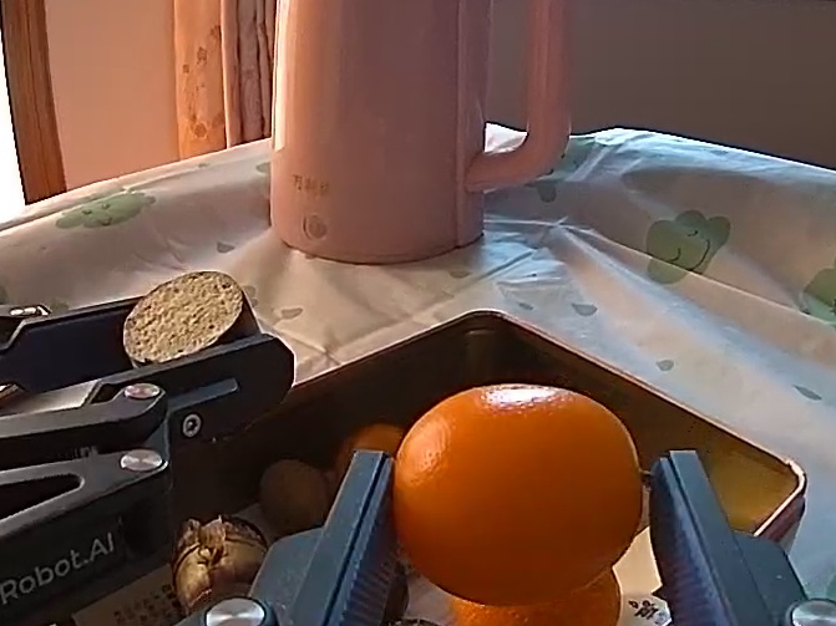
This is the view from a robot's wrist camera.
Flicking between left and right images of a stereo camera here, which would appear to jump less: the orange at (513,484) or the pink kettle?
[A] the pink kettle [B] the orange

[A] the pink kettle

Which of the pink kettle or the orange at (513,484) would come nearer the other if slid rightward in the camera's view?
[A] the pink kettle [B] the orange

[A] the pink kettle

If the pink kettle were set centered on the orange at (513,484), would some of the orange at (513,484) still show around it when seen from above?
[A] yes [B] no

[B] no

Told to pick the object farther right in the photo, which should the robot choose: the pink kettle or the orange at (513,484)?
[A] the pink kettle [B] the orange

[B] the orange

Measuring in pixels up from the bottom edge of the photo, is the pink kettle at a greater height than the orange at (513,484)?
[A] yes [B] no

[A] yes

After applying np.flipud to the image, which would appear lower, the pink kettle or the orange at (513,484)?
[A] the pink kettle [B] the orange

[A] the pink kettle

